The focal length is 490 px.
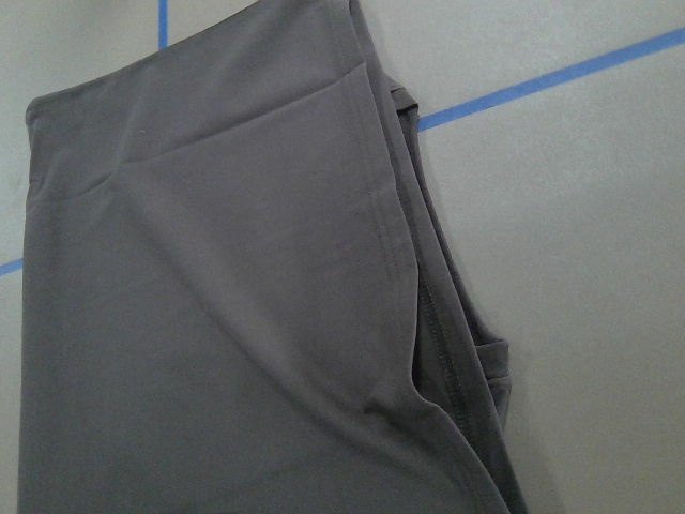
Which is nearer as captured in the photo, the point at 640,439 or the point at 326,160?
the point at 640,439

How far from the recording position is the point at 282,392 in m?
0.31

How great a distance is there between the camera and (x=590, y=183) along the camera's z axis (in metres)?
0.28

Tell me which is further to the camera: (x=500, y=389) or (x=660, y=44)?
(x=660, y=44)

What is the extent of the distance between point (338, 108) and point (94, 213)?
0.746 feet

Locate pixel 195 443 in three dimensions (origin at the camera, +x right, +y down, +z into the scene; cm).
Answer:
(-9.6, 12.2, 32.0)

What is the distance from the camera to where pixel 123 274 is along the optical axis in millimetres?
388

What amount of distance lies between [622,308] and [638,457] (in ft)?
0.24

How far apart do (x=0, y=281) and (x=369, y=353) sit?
13.81 inches

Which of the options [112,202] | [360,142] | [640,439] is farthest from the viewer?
[112,202]

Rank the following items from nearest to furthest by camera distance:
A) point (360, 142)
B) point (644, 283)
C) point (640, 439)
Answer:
point (640, 439) → point (644, 283) → point (360, 142)

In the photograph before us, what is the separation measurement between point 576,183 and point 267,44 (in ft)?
0.89

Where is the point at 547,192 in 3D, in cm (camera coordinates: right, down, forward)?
(12.0, -3.7, 29.1)

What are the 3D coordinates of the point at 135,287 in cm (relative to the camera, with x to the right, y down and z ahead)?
(-16.0, 2.5, 37.9)

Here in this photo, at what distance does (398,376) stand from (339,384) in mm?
37

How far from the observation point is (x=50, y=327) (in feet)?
1.30

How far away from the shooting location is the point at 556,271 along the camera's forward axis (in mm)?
276

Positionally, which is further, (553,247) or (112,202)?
(112,202)

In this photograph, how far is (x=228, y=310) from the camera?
0.34 m

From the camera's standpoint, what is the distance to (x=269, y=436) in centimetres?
30.4

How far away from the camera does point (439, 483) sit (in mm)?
263

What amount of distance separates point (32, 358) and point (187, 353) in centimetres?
14.8

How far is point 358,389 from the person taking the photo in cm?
29.4
